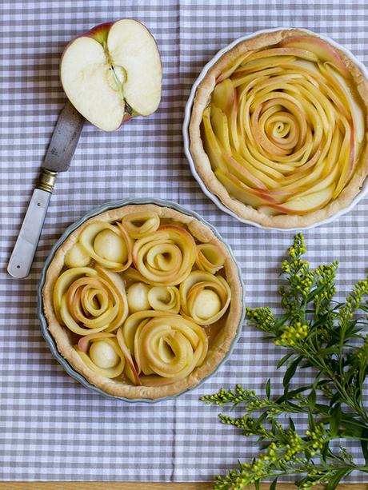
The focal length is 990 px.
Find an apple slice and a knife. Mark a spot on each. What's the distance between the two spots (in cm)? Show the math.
Apple slice: pixel (113, 73), depth ~ 75.3 cm
Knife: pixel (46, 189), depth ~ 78.8 cm
Offset in the image plane ~ 10.2 cm
Depth offset = 78.8 - 75.3 = 3.5 cm
Total distance = sqrt(offset in the image plane**2 + depth offset**2) = sqrt(10.2**2 + 3.5**2) = 10.8 cm
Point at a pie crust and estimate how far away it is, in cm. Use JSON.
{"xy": [215, 342], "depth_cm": 75.7}
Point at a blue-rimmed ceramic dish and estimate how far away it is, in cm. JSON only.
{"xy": [63, 239], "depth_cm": 75.6}
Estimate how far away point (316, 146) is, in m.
0.746
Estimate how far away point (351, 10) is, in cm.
79.3
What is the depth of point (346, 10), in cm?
79.3
